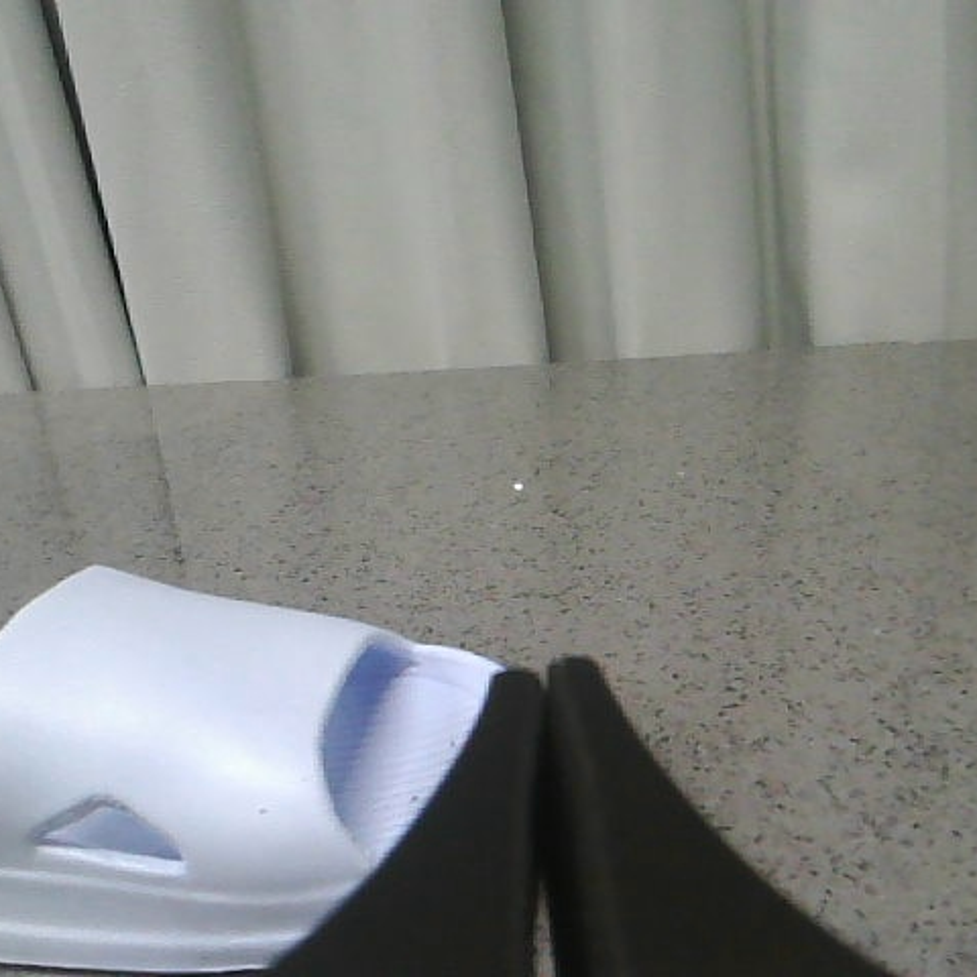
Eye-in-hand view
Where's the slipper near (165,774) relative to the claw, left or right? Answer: left
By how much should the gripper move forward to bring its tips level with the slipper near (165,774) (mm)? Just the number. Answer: 73
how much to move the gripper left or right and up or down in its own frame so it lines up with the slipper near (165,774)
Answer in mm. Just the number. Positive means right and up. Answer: [-78, -60]
